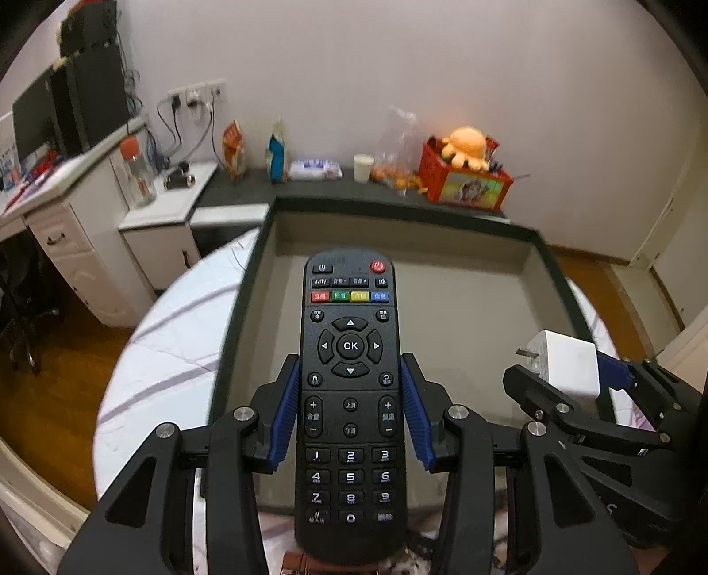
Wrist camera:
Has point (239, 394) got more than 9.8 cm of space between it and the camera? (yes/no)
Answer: Yes.
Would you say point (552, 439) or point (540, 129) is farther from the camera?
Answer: Point (540, 129).
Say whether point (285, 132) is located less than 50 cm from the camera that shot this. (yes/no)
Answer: No.
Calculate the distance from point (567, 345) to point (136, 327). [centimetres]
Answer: Approx. 131.1 cm.
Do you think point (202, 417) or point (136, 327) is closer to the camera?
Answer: Point (202, 417).
